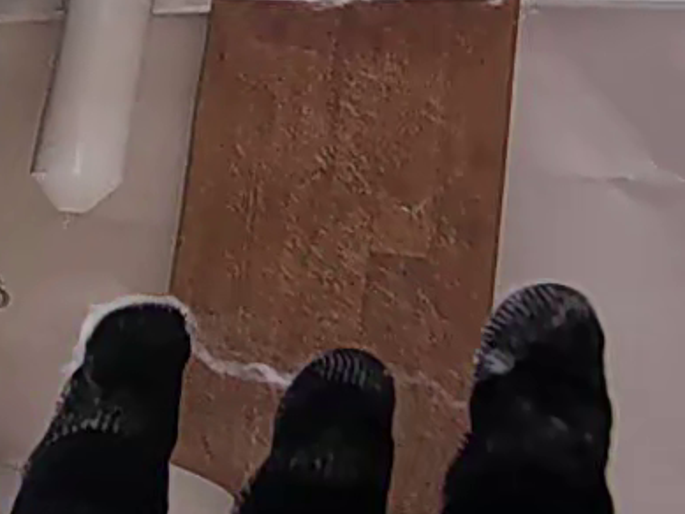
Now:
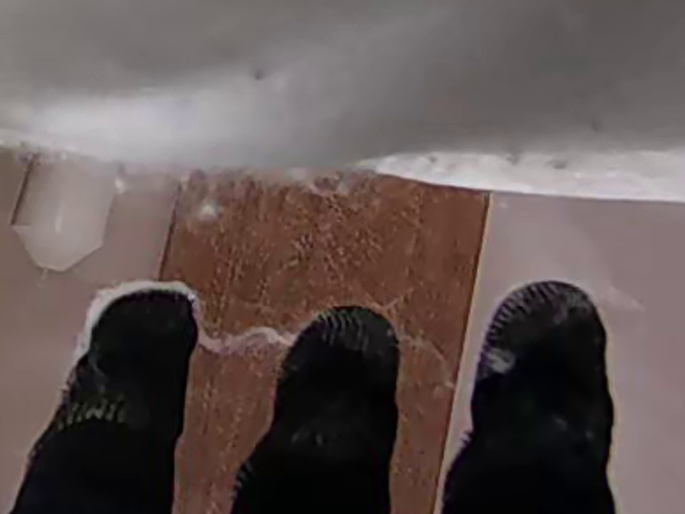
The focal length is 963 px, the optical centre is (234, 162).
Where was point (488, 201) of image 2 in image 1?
[511, 88]
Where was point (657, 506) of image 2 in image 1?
out of view
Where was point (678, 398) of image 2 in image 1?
out of view
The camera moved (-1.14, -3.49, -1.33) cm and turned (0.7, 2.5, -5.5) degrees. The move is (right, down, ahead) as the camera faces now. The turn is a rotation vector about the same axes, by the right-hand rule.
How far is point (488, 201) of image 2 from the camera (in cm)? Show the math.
In image 1: (511, 88)
Lens distortion: small
Corrected for the turn = (511, 88) rotated by (-0.7, -2.5, 5.5) degrees = (471, 125)
Parallax in y = 125 - 201 = -76 px
Pixels from centre = 125 - 162 = -37 px
Depth = (focal length × move down - pixels from centre × move ahead) / parallax = (963 × (-3.49) - (-37) × (-1.33)) / (-76) = (-3360.87 - 49.21) / (-76) = -3410.08 / (-76) = 44.9 cm
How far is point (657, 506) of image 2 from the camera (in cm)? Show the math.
In image 1: out of view, so can't triangulate
Estimated depth ≈ 40.2 cm
